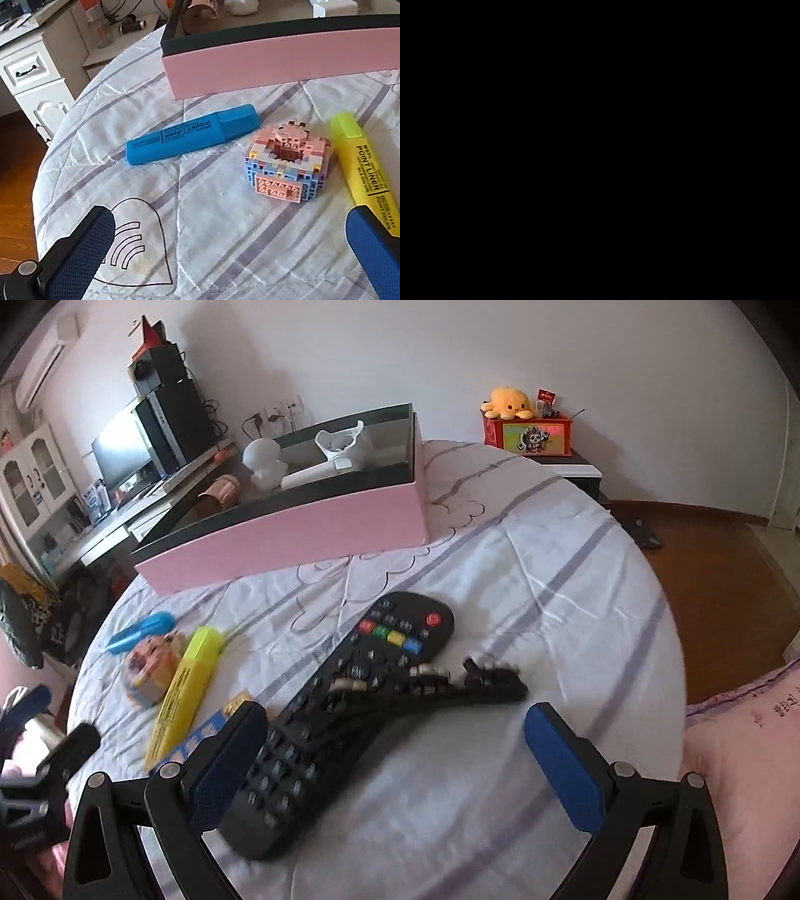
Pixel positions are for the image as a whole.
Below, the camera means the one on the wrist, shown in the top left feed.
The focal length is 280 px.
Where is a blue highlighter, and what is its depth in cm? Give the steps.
Location: (190, 135)
Opposite edges: (126, 155), (258, 116)
Size in the image = √((258 − 126)² + (155 − 116)²) = 138 px
True size ≈ 10.2 cm
Depth = focal length × true size / size in the image = 280 × 10.2 / 138 = 20.7 cm
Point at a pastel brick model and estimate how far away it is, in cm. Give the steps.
Location: (287, 163)
Opposite edges: (247, 149), (327, 169)
Size in the image = √((327 − 247)² + (169 − 149)²) = 82 px
True size ≈ 4.9 cm
Depth = focal length × true size / size in the image = 280 × 4.9 / 82 = 16.7 cm
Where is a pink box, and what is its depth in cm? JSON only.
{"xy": [298, 56], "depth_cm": 23.2}
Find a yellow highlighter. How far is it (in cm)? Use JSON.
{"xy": [364, 169], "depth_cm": 15.5}
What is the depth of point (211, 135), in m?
0.20
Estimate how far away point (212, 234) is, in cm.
15.1
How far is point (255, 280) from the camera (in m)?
0.13
